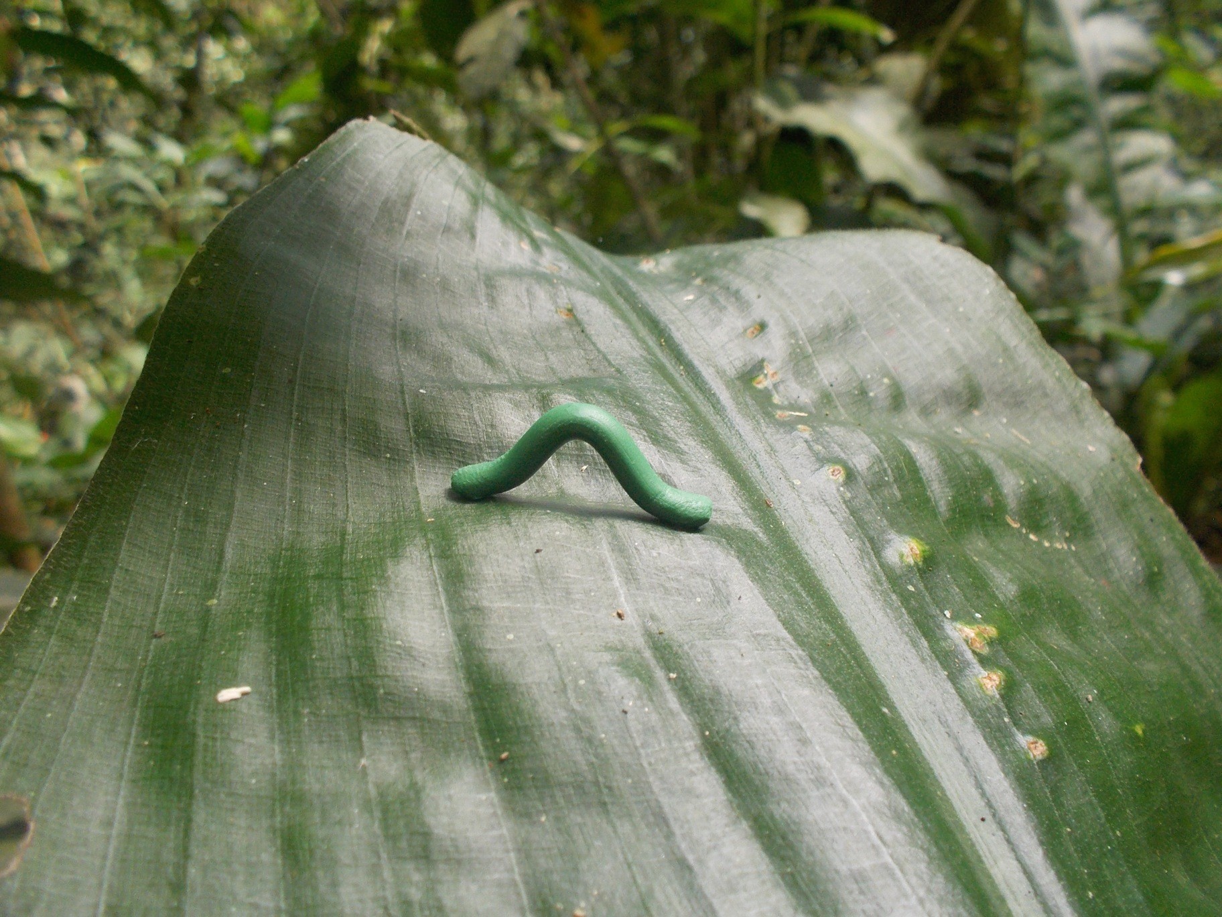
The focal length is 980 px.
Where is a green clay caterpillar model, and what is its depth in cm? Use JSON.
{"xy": [606, 448], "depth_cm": 9.8}
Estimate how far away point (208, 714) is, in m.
0.08
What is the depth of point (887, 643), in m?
0.10
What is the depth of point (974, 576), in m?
0.11
